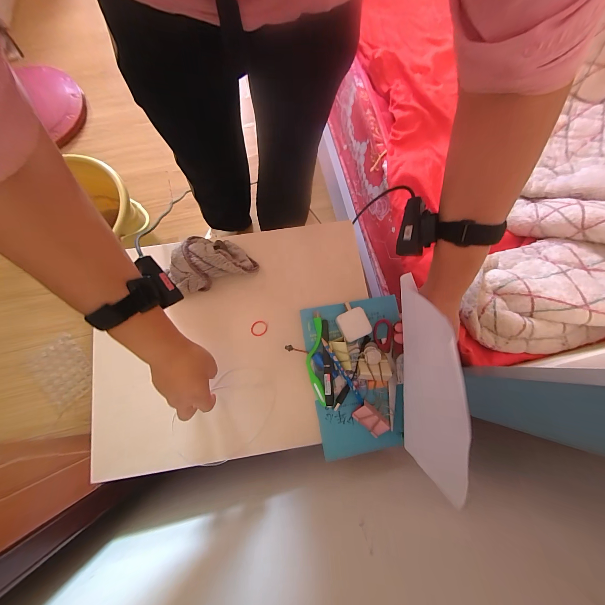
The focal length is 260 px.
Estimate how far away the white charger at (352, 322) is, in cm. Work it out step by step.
Endpoints: (344, 303), (361, 338)
Actual size ≈ 6.5 cm
Size in pixels = √((361 - 344)² + (338 - 303)²) = 39 px
Distance = focal length × actual size / size in pixels = 260 × 6.5 / 39 = 43.3 cm
